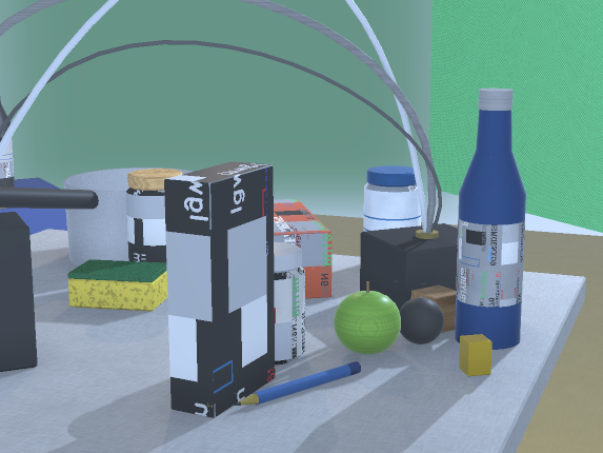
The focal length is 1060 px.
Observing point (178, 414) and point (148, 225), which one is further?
point (148, 225)

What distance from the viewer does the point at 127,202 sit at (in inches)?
45.37

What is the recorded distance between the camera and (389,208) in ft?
3.94

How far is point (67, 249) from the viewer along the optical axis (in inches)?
52.80

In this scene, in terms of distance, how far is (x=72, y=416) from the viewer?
2.659 ft

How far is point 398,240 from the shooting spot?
1068mm

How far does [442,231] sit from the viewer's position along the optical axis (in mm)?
1109

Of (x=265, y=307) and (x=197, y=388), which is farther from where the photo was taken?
(x=265, y=307)

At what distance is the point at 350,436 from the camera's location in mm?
771

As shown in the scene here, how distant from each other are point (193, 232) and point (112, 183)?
1.991ft

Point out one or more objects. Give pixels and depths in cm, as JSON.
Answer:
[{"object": "pen", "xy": [301, 383], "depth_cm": 85.4}, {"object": "ball", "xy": [421, 320], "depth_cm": 95.0}, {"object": "block", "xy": [475, 355], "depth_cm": 88.7}, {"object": "sponge", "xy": [118, 284], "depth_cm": 107.6}]

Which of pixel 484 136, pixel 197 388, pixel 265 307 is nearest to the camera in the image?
pixel 197 388

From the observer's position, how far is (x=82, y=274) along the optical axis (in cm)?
108.2

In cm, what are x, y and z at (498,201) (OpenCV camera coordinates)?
(17.2, -2.2, 92.8)

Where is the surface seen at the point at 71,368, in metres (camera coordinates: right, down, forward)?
(-0.198, 0.122, 0.915)

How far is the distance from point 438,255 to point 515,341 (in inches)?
4.76

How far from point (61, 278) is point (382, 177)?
0.38 metres

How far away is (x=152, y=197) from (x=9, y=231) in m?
0.26
